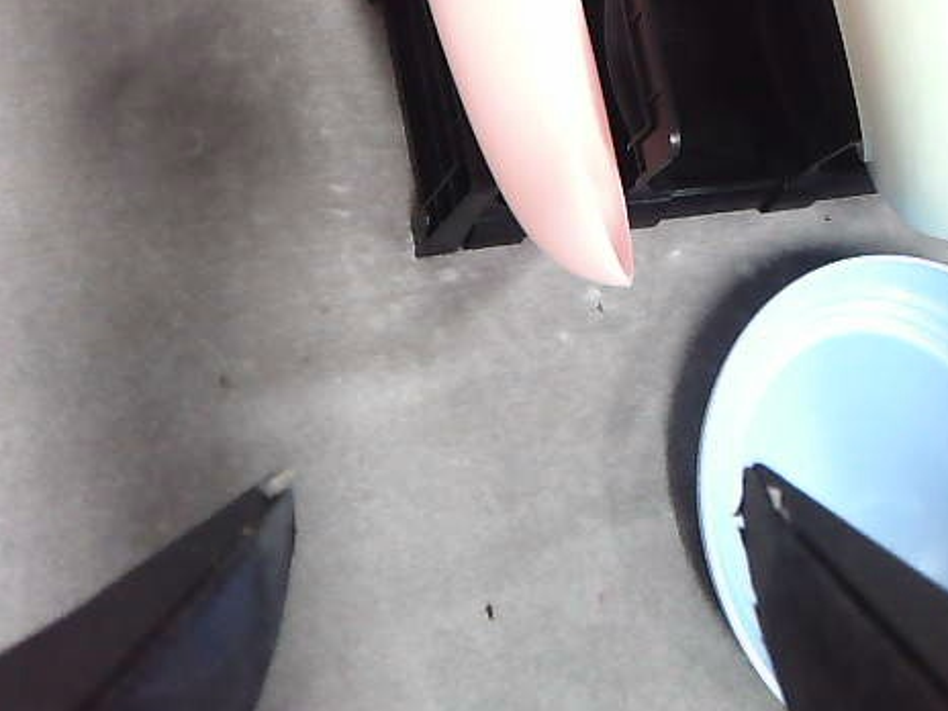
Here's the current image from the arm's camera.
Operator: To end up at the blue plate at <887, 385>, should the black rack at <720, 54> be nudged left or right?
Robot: right
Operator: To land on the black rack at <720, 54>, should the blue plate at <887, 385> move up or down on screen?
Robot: up
